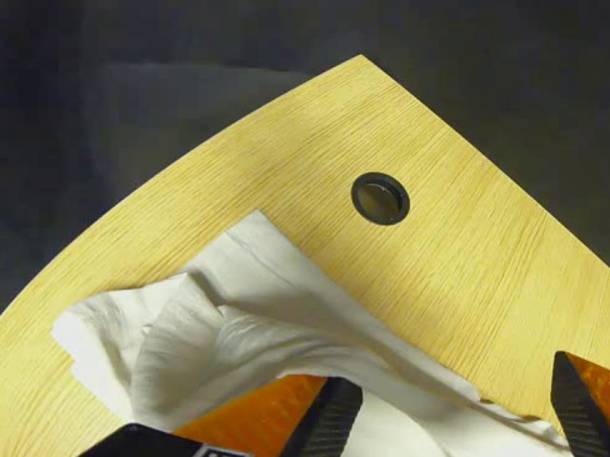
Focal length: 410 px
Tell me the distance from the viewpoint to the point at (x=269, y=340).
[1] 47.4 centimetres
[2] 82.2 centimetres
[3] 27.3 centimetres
[3]
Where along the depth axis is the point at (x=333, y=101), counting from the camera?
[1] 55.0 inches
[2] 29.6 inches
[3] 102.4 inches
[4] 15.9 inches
[4]
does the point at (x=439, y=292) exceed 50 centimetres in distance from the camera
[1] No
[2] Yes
[1]
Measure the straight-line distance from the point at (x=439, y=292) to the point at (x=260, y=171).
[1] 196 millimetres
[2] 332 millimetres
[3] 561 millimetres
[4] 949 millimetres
[1]
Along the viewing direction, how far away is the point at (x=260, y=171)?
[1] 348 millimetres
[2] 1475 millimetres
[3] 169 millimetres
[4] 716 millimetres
[1]
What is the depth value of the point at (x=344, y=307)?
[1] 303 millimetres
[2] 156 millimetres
[1]
